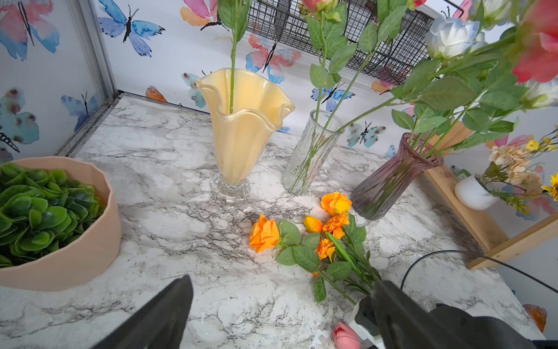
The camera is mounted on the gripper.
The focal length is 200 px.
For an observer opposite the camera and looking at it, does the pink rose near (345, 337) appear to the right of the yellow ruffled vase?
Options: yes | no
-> no
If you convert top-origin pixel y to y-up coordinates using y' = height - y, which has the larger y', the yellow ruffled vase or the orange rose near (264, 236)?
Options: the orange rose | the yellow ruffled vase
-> the yellow ruffled vase
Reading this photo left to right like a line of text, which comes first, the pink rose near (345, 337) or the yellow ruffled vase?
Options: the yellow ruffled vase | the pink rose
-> the yellow ruffled vase
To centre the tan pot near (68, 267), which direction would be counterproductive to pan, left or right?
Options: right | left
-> right
